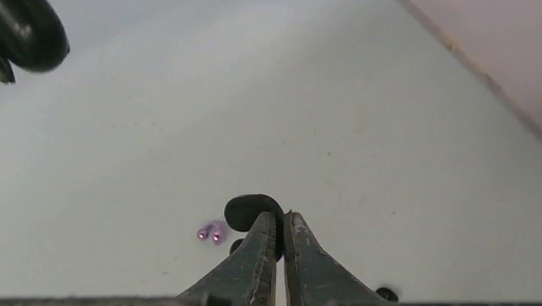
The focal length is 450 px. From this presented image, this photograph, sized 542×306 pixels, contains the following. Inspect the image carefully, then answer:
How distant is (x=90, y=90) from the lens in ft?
1.792

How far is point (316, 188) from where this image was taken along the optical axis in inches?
20.75

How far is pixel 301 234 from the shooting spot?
0.117 metres

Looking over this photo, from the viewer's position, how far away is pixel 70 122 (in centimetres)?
52.6

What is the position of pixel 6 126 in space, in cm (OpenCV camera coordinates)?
(-30.2, -3.0, 51.6)

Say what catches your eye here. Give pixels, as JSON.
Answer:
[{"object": "black earbud", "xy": [251, 210]}]

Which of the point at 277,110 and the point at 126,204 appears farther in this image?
the point at 277,110

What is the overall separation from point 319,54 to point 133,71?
0.242 m

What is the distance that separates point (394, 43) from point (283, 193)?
0.279m

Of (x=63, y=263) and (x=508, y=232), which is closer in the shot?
(x=63, y=263)

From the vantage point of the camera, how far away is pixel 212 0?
62.1 cm

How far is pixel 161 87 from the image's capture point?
55.8 centimetres

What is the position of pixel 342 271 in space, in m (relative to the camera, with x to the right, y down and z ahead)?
(0.015, 0.025, 0.094)

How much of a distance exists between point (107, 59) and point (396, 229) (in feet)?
1.343

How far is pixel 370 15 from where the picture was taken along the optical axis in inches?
25.37

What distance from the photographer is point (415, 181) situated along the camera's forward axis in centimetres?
54.5

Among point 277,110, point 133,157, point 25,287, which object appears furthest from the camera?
point 277,110

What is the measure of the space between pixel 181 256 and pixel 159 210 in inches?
2.29
